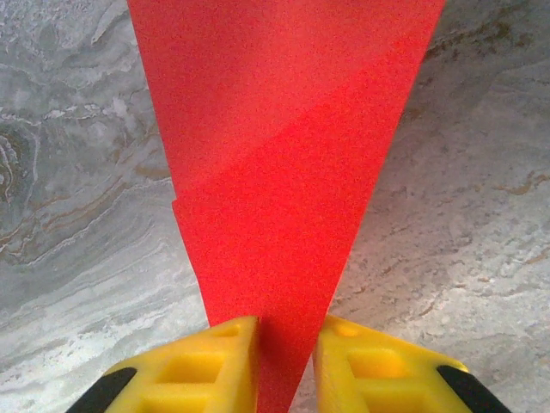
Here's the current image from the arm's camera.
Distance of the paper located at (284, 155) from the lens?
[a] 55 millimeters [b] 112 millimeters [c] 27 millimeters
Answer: b
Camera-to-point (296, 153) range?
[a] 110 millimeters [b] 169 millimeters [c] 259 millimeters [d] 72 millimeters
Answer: a
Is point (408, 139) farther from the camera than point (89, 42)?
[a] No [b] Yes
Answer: a
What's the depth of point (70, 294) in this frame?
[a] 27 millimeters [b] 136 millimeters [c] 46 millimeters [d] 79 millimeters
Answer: b
